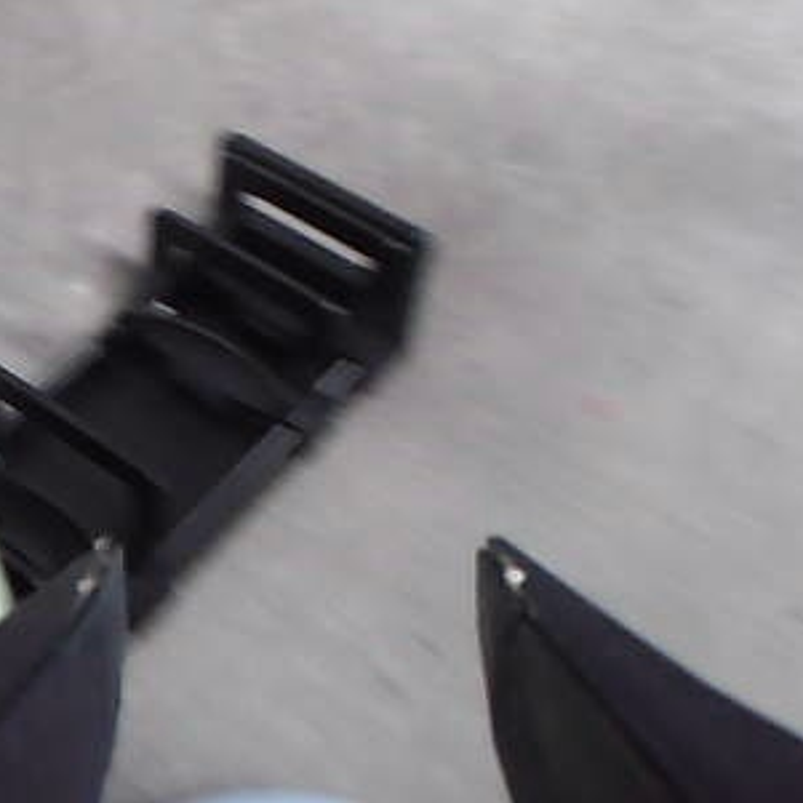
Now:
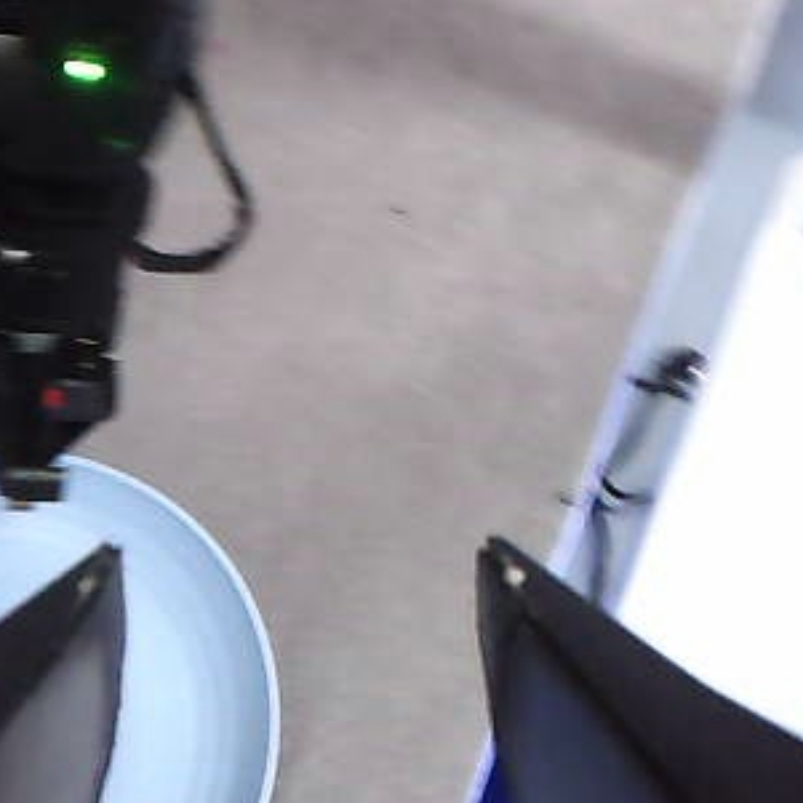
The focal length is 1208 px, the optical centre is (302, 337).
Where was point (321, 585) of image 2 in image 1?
out of view
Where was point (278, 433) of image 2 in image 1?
out of view
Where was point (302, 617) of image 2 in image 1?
out of view
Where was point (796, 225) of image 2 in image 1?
out of view
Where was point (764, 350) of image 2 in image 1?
out of view
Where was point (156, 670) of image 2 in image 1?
out of view
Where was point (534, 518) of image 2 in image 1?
out of view
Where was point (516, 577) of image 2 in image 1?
on the gripper
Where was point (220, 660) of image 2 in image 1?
out of view
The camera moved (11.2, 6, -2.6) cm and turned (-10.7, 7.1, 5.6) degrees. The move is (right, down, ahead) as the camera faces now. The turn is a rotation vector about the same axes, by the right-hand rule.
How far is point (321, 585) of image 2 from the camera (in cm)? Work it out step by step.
Match in image 1: out of view, so can't triangulate
Depth by eye: about 48.3 cm
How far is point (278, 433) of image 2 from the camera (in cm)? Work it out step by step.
Match in image 1: out of view, so can't triangulate
Depth by eye: about 51.4 cm
